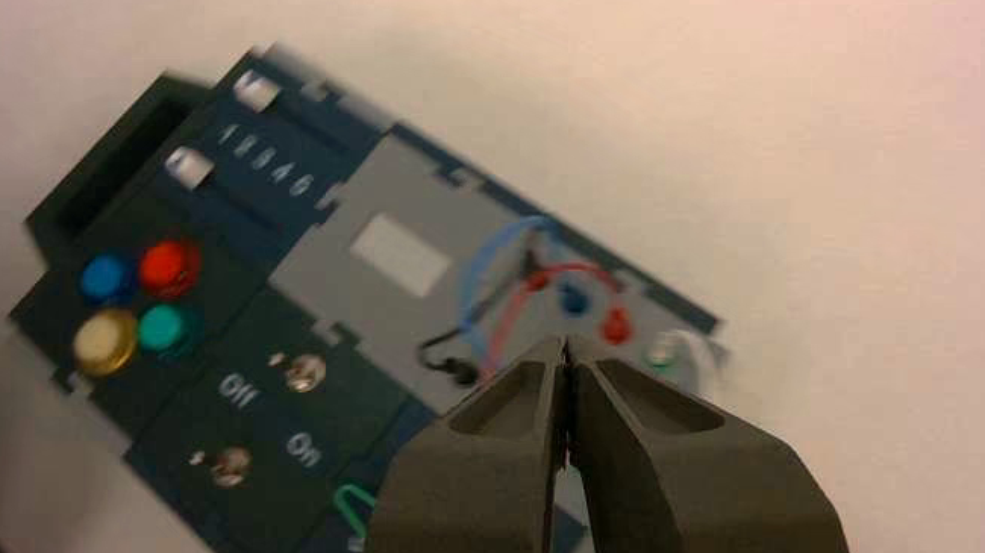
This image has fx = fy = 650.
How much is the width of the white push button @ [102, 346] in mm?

30 millimeters

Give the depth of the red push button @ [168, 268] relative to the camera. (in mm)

326 millimeters

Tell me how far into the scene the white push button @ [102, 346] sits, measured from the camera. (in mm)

317 millimeters

